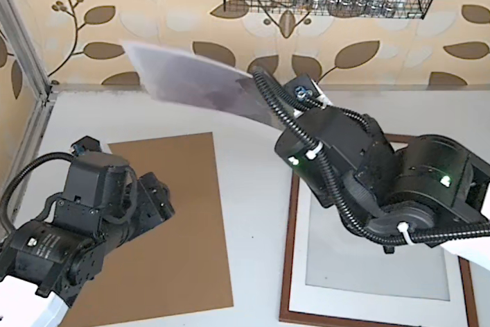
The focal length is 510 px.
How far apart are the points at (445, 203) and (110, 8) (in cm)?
90.1
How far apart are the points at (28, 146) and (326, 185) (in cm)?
93.6
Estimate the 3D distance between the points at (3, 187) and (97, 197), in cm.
69.5
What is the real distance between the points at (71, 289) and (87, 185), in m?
0.11
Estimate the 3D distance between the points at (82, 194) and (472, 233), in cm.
37.8
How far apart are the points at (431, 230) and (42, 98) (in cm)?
110.5
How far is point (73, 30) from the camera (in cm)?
113.6
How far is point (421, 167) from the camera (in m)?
0.41
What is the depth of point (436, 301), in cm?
88.9
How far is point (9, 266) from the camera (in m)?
0.48
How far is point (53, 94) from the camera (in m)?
1.26
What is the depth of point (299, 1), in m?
0.91
